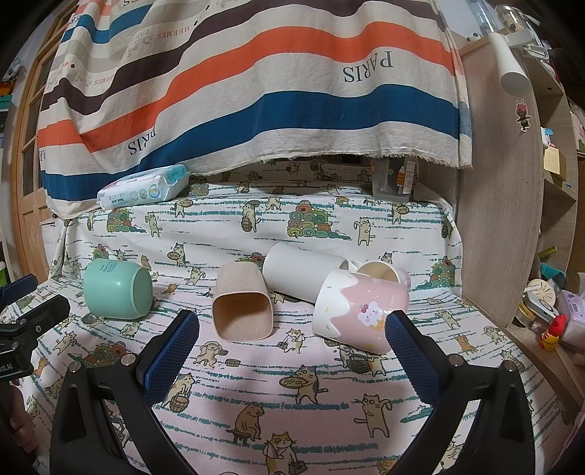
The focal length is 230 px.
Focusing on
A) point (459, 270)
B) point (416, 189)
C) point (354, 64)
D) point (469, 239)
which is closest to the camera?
point (354, 64)

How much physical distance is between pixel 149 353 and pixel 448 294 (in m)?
0.469

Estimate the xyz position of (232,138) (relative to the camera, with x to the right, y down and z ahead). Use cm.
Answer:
(-11.2, -20.0, 37.3)

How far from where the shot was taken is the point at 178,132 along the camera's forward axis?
38.5cm

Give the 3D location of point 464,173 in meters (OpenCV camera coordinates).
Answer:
(0.335, -0.144, 0.327)

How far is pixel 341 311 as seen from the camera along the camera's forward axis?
213mm

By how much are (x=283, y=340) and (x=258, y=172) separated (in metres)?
0.386

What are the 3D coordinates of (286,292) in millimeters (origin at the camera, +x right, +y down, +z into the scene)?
(-10, 70, 336)

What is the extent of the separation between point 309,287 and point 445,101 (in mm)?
390

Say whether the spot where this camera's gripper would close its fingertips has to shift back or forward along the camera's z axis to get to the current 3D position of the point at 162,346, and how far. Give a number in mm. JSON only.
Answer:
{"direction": "back", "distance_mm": 57}

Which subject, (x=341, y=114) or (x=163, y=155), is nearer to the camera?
(x=341, y=114)

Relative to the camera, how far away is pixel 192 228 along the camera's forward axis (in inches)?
14.71

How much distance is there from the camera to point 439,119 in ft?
0.869

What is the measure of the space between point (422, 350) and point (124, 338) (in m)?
0.318

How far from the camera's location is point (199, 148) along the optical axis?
0.394 meters

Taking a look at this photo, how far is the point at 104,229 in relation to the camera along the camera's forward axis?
365mm

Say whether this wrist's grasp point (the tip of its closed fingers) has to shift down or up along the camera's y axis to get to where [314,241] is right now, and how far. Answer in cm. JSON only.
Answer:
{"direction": "up", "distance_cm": 4.5}

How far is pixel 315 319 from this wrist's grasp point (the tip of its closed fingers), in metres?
0.107

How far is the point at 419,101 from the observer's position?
0.253m

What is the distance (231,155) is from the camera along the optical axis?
0.392m

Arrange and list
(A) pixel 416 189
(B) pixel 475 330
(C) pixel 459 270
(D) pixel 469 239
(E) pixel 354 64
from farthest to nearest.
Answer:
(A) pixel 416 189
(C) pixel 459 270
(D) pixel 469 239
(E) pixel 354 64
(B) pixel 475 330

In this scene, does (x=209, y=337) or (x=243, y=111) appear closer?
(x=209, y=337)

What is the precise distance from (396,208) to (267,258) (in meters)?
0.246

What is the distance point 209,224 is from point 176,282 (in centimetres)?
13.2

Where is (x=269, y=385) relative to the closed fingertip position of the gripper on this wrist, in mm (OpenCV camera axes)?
(-24, 98, 58)

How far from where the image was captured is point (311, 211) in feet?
1.224

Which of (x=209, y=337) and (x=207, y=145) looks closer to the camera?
(x=209, y=337)
